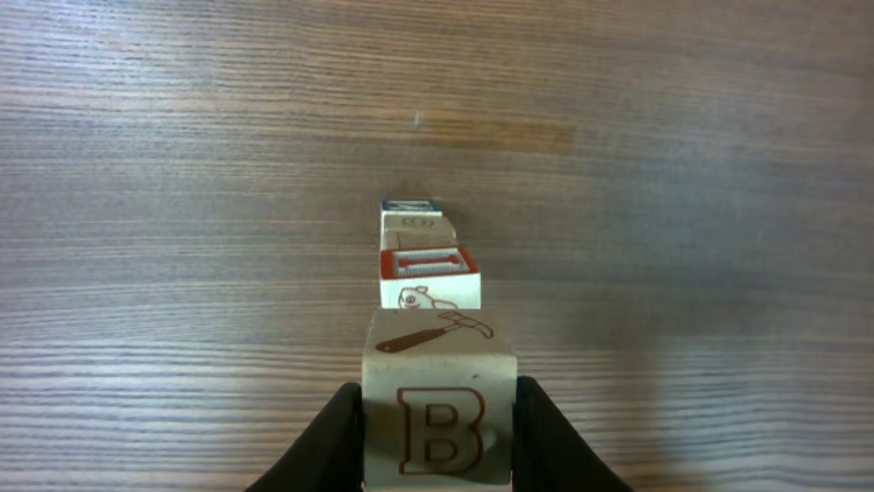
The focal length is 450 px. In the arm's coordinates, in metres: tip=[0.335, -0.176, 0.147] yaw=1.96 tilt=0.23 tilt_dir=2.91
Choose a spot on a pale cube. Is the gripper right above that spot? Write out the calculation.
Pale cube: at (440, 362)
Where the gripper would land: (433, 404)
Offset right in the picture ≈ 0.000 m
Offset up in the picture ≈ 0.012 m
Picture right, in the arm's axes = (cos(yaw), sin(yaw)) = (cos(1.96), sin(1.96)) = (-0.379, 0.925)
Picture up, in the arm's axes = (-sin(yaw), cos(yaw)) = (-0.925, -0.379)
Move = offset right · picture right + offset up · picture up = 0.000 · (-0.379, 0.925) + 0.012 · (-0.925, -0.379) = (-0.011, -0.005) m
Target = tip + move = (0.335, -0.176) + (-0.011, -0.005) = (0.324, -0.181) m
Distance to move = √((-0.011)² + (-0.005)²) = 0.012 m
Lined up (within 0.02 m)? 0.012 < 0.02, so yes
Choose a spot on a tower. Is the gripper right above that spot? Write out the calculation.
Tower: at (429, 278)
Where the gripper would land: (433, 404)
Offset right in the picture ≈ 0.003 m
Offset up in the picture ≈ 0.015 m
Picture right, in the arm's axes = (cos(yaw), sin(yaw)) = (cos(1.96), sin(1.96)) = (-0.379, 0.925)
Picture up, in the arm's axes = (-sin(yaw), cos(yaw)) = (-0.925, -0.379)
Move = offset right · picture right + offset up · picture up = 0.003 · (-0.379, 0.925) + 0.015 · (-0.925, -0.379) = (-0.015, -0.003) m
Target = tip + move = (0.335, -0.176) + (-0.015, -0.003) = (0.320, -0.179) m
Distance to move = √((-0.015)² + (-0.003)²) = 0.015 m
Lined up (within 0.02 m)? 0.015 < 0.02, so yes
